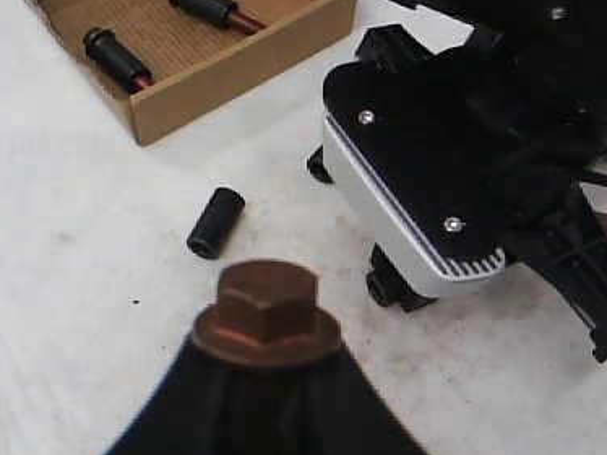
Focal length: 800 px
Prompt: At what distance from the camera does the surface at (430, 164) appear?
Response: Estimated at 10 inches.

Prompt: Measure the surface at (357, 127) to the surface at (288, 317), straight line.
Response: Roughly 6 inches.

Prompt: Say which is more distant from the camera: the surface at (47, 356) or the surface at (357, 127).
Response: The surface at (47, 356).

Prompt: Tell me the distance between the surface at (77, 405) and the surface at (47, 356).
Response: Looks like 1 inch.

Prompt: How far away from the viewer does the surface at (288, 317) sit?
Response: Roughly 4 inches from the viewpoint.

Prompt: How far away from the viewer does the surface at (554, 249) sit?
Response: The surface at (554, 249) sits about 12 inches away.

